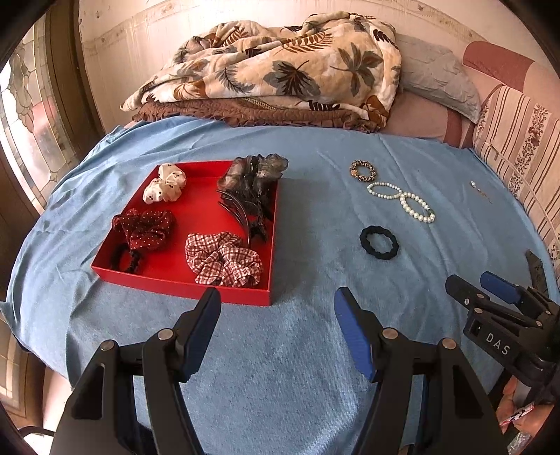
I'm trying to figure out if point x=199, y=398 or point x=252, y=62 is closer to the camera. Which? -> Point x=199, y=398
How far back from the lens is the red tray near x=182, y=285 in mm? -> Roughly 195 mm
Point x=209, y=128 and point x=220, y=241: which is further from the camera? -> Point x=209, y=128
